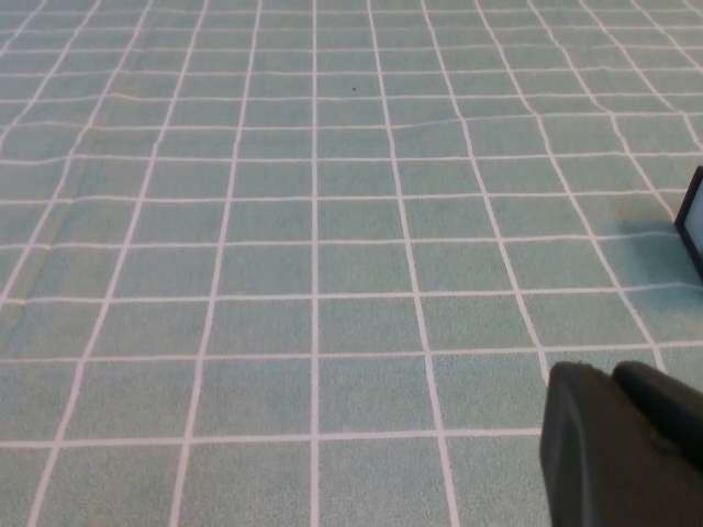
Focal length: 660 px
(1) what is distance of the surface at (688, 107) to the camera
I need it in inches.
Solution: The depth is 18.0 inches.
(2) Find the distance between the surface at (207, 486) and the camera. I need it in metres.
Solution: That's 0.240 metres.
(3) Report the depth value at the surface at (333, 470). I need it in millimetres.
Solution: Close to 245 millimetres.
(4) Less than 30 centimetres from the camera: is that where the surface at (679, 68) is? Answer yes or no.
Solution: no
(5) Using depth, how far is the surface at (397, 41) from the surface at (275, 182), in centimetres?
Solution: Just about 22.3 centimetres.
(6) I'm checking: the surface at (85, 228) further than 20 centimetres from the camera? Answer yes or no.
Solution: yes
